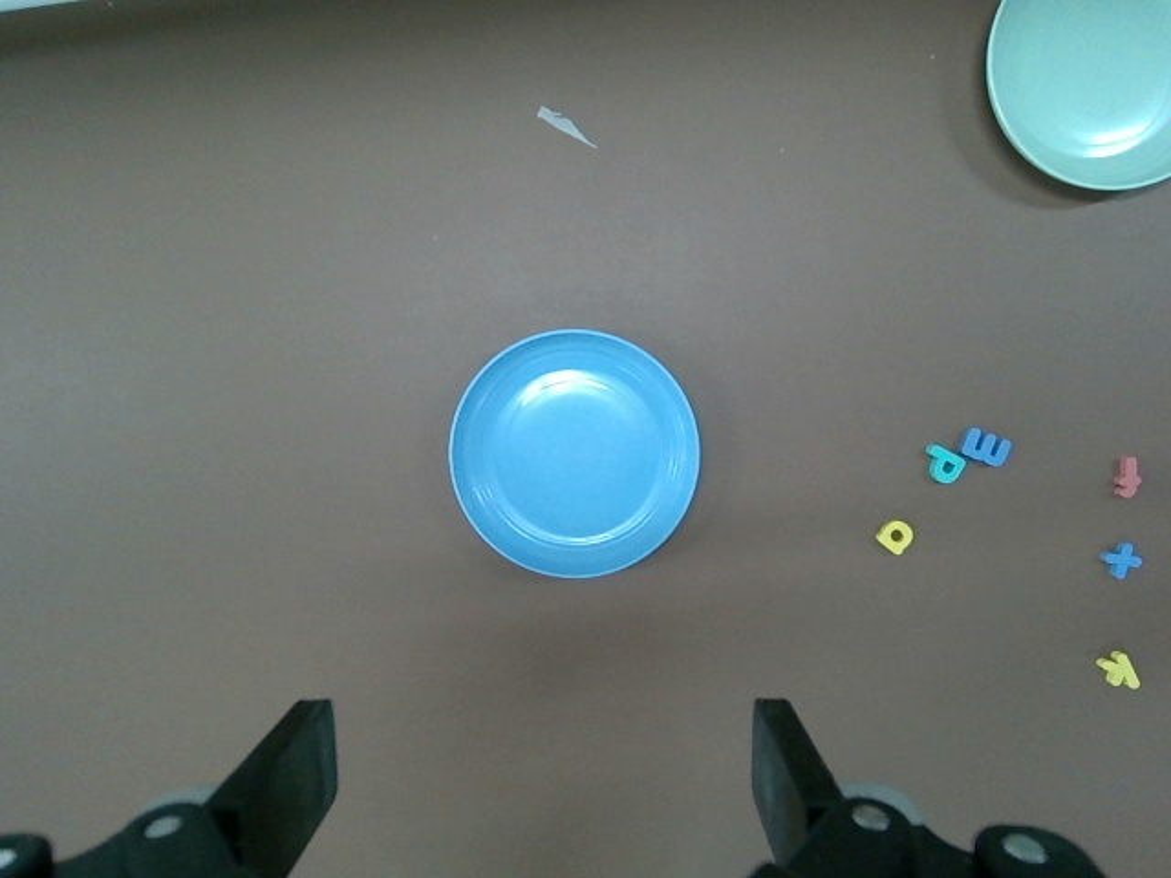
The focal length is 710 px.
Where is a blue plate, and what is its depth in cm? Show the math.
Pixel: (575, 434)
Opposite edges: (451, 453), (699, 453)
Apparent span = 699 - 451 = 248 px
Physical span ≈ 19.6 cm
Depth = focal length × physical span / apparent span = 710 × 19.6 / 248 = 56.1 cm
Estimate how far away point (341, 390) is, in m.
0.582
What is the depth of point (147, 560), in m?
0.595
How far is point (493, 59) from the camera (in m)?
0.560
